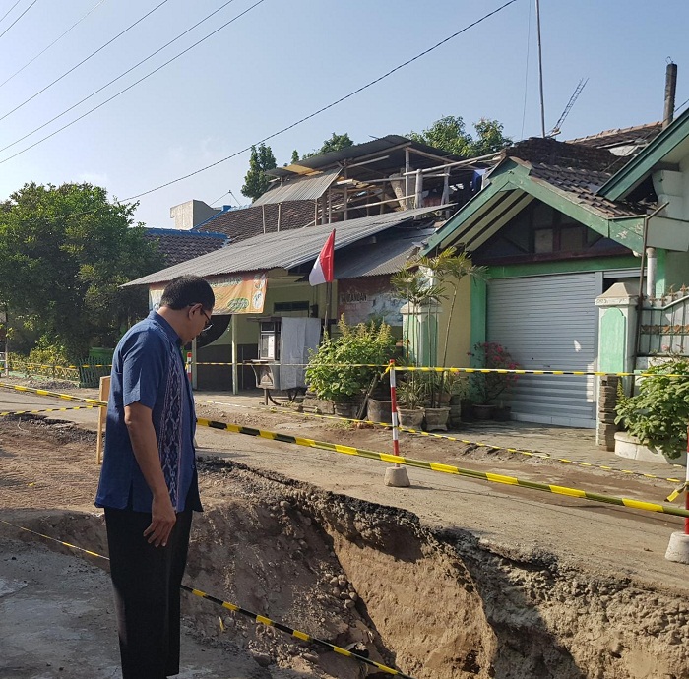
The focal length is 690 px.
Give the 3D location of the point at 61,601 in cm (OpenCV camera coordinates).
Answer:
(-161, 149, 392)

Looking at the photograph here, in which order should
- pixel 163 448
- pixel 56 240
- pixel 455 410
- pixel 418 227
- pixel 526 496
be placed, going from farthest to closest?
pixel 56 240 > pixel 418 227 > pixel 455 410 > pixel 526 496 > pixel 163 448

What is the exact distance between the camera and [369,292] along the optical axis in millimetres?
13516

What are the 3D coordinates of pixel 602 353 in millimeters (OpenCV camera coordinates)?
(3335, 184, 8898)

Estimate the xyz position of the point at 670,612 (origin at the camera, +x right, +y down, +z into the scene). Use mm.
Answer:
(1897, 1588, 4008)

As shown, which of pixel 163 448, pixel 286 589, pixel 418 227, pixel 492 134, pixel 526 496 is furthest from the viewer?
pixel 492 134

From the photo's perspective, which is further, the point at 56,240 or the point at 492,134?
the point at 492,134

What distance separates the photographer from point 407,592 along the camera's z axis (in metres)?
5.50

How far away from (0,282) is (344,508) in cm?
1637

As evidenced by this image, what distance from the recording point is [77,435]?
34.0 ft

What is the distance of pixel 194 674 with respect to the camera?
3.27m

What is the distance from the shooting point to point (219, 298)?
48.5 ft

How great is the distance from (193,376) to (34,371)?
7300 mm

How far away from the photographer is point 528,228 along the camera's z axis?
36.8ft

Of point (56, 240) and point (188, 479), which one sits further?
point (56, 240)

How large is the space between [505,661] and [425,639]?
0.73 meters

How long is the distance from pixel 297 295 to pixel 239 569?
425 inches

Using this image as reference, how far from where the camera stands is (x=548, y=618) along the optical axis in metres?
4.50

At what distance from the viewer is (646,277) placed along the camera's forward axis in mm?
9289

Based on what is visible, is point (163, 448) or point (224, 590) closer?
point (163, 448)

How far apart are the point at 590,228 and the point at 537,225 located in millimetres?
1049

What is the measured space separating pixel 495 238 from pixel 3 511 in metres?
8.64

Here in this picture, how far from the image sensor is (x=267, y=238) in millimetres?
20469
